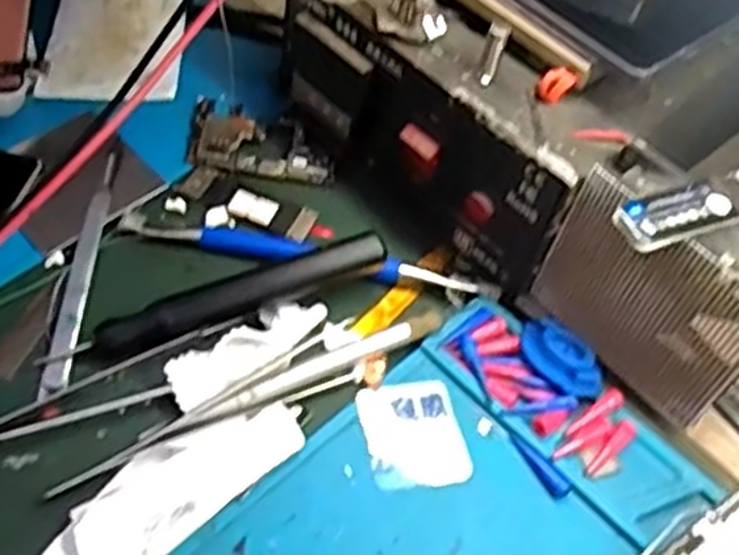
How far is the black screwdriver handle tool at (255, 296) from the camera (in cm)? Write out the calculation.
Edge pixels: (92, 346), (381, 244)
Actual span parallel to the image plane ≈ 12.5 cm
Apparent span = √((381 − 92)² + (346 − 244)²) = 306 px
Focal length ≈ 870 px
Distance from the camera = focal length × actual span ÷ apparent span = 870 × 12.5 ÷ 306 = 35.5 cm
